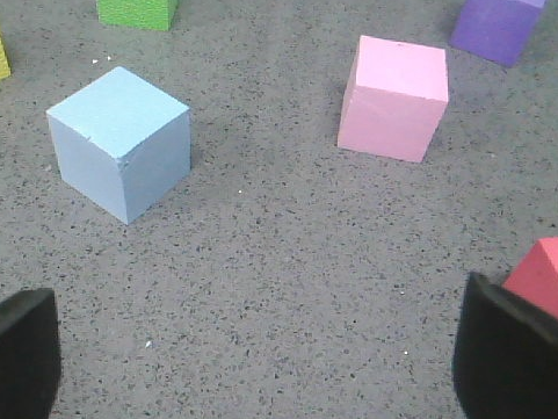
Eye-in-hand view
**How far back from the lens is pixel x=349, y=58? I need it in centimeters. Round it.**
49 cm

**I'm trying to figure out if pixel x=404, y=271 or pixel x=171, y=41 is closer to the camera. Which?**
pixel x=404, y=271

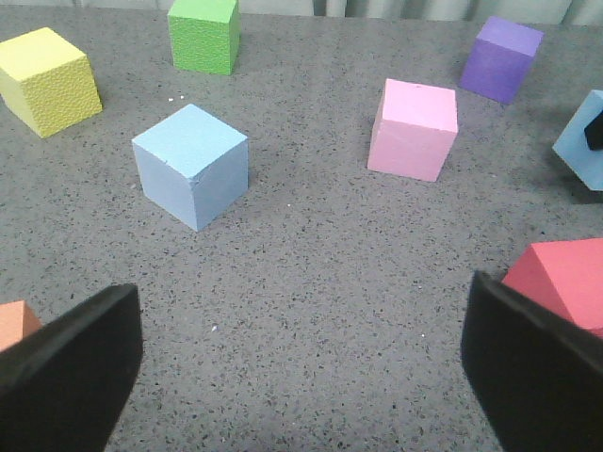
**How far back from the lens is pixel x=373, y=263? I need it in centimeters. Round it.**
35 cm

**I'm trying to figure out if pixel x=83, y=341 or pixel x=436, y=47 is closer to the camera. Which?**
pixel x=83, y=341

